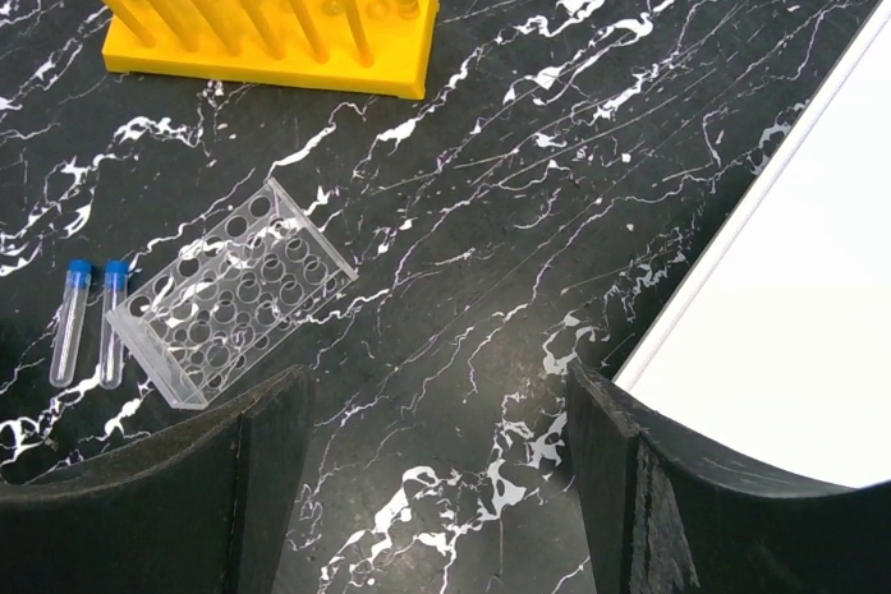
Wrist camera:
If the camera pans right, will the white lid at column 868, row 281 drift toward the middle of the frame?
yes
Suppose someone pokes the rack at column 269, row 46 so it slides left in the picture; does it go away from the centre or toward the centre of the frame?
away from the centre
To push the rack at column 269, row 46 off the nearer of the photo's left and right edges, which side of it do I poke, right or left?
right
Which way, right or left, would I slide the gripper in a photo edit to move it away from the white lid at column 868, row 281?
left
